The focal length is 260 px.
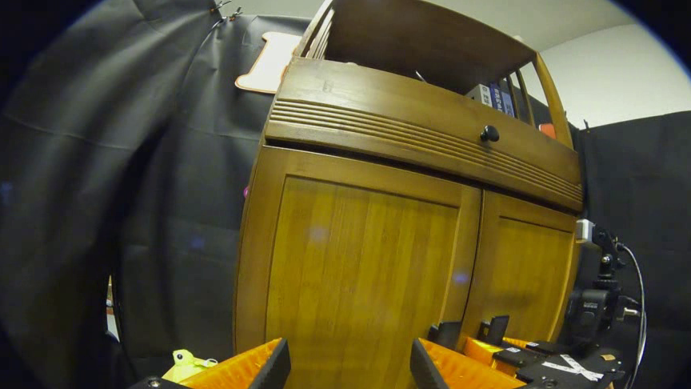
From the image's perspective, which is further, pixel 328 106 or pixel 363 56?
pixel 363 56

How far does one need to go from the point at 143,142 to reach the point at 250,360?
62.2 cm

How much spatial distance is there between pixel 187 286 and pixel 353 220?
23.20 inches

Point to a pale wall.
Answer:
(610, 78)

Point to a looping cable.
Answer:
(643, 311)

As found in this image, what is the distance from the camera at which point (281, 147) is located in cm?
26.8

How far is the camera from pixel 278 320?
0.737 feet

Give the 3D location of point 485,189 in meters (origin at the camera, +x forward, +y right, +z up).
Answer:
(0.301, 0.183, 0.013)

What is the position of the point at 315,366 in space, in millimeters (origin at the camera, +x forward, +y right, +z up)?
(223, -35, -214)

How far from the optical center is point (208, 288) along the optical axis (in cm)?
58.2

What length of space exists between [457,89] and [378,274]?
76.8cm

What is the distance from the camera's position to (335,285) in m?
0.24

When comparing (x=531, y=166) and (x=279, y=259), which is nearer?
(x=279, y=259)

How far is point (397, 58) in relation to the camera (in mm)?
660

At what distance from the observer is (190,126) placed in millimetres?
614

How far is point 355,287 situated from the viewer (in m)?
0.24

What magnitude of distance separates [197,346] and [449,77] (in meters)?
1.21

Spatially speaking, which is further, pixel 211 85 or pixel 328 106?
pixel 211 85

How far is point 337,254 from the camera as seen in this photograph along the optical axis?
9.75 inches
